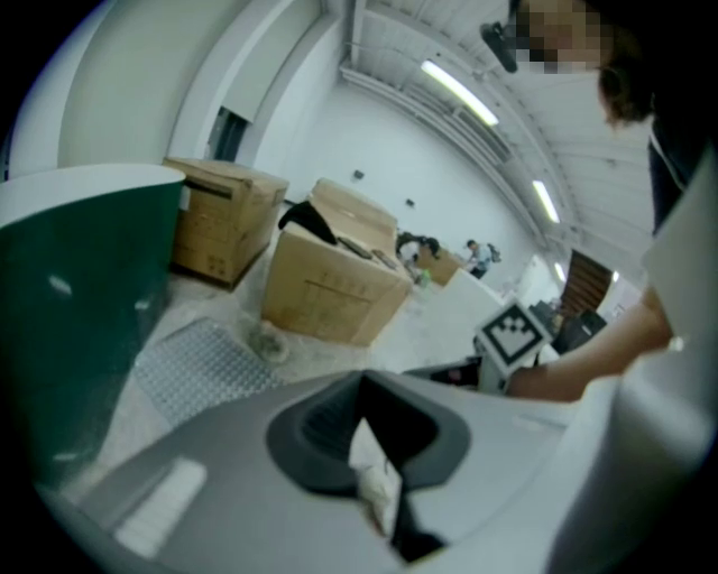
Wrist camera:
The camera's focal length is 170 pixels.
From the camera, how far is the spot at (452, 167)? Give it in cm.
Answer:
279.2 cm
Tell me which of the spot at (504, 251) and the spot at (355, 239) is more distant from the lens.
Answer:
The spot at (504, 251)
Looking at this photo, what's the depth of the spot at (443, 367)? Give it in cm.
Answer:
18.9 cm
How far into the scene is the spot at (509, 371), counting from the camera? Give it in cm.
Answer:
12.2 cm
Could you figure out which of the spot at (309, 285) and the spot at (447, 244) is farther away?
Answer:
The spot at (447, 244)
